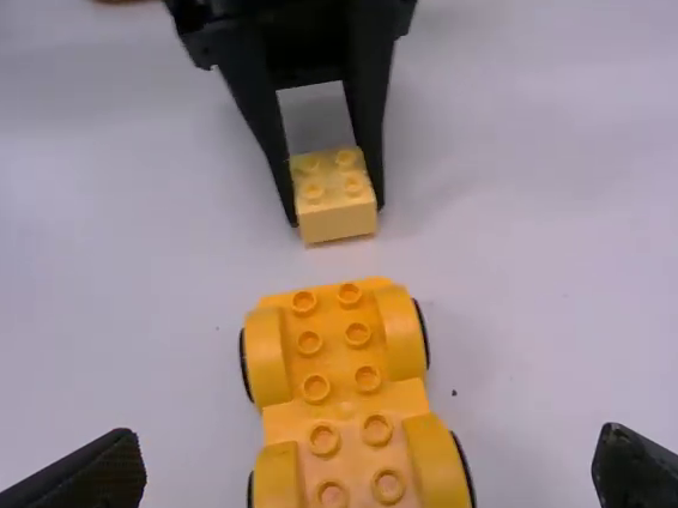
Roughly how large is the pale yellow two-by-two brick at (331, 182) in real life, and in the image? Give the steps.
Actual size ≈ 4.1 cm
Edge pixels: (326, 150), (341, 239)
Size in pixels = √((341 - 326)² + (239 - 150)²) = 90 px
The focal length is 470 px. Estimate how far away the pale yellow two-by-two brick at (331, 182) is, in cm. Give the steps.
Depth = focal length · actual size / size in pixels = 470 · 4.1 / 90 = 21.4 cm
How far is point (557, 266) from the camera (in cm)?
19.7
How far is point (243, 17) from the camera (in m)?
0.168
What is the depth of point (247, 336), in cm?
14.9
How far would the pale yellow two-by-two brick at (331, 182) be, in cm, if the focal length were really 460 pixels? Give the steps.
Depth = focal length · actual size / size in pixels = 460 · 4.1 / 90 = 21.0 cm
